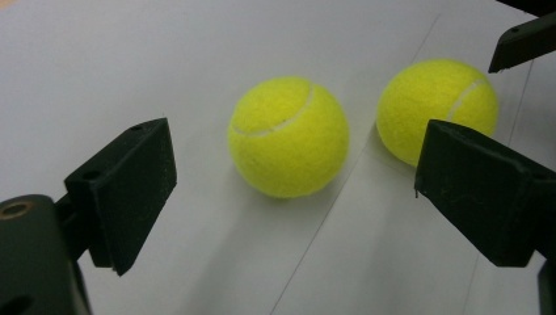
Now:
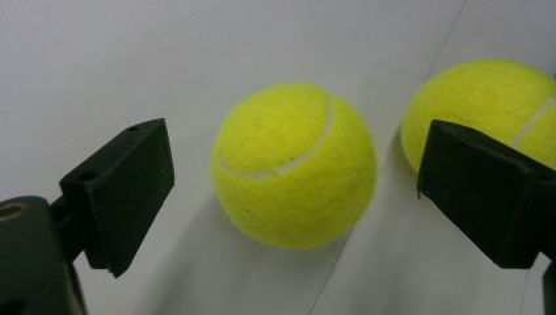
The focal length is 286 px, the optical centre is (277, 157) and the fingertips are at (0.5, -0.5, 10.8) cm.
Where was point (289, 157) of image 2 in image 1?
[281, 119]
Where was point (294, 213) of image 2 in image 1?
[286, 158]
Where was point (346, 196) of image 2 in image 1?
[322, 147]
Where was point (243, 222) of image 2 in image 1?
[250, 171]
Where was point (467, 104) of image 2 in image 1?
[416, 89]
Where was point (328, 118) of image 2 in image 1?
[309, 95]
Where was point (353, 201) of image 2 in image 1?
[328, 153]
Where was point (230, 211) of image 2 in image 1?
[241, 165]
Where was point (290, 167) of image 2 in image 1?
[282, 126]
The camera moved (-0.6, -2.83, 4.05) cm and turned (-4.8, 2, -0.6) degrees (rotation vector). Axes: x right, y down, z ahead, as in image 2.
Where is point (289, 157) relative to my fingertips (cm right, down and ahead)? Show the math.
In image 1: (281, 119)
Lens distortion: small
Without the rotation = (281, 119) rotated by (4.8, -2, 0.6) degrees = (272, 94)
Parallax in y = 94 - 157 = -63 px
Pixels from centre = 94 - 157 = -63 px
Depth = (focal length · move down - pixels from centre · move ahead) / parallax = (286 · (-2.83) - (-63) · 4.05) / (-63) = (-809.38 - (-255.15)) / (-63) = -554.23 / (-63) = 8.8 cm
Right of the camera = (x - centre x) · depth / focal length = (289 - 277) · 8.8 / 286 = 0.4 cm
Down from the camera = (y - centre y) · depth / focal length = (157 - 157) · 8.8 / 286 = 0.0 cm
From the fingertips = (right, down, depth) - fingertips = (0.4, 0.0, 8.8) - (0.5, -0.5, 10.8) = (-0.1, 0.5, -2.0) cm
Between the fingers? yes
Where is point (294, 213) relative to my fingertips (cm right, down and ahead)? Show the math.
In image 1: (286, 158)
Lens distortion: small
Without the rotation = (286, 158) rotated by (4.8, -2, 0.6) degrees = (276, 134)
Parallax in y = 134 - 213 = -79 px
Pixels from centre = 134 - 157 = -23 px
Depth = (focal length · move down - pixels from centre · move ahead) / parallax = (286 · (-2.83) - (-23) · 4.05) / (-79) = (-809.38 - (-93.15)) / (-79) = -716.23 / (-79) = 9.1 cm
Right of the camera = (x - centre x) · depth / focal length = (294 - 277) · 9.1 / 286 = 0.5 cm
Down from the camera = (y - centre y) · depth / focal length = (213 - 157) · 9.1 / 286 = 1.8 cm
From the fingertips = (right, down, depth) - fingertips = (0.5, 1.8, 9.1) - (0.5, -0.5, 10.8) = (0.0, 2.3, -1.7) cm
Between the fingers? maybe
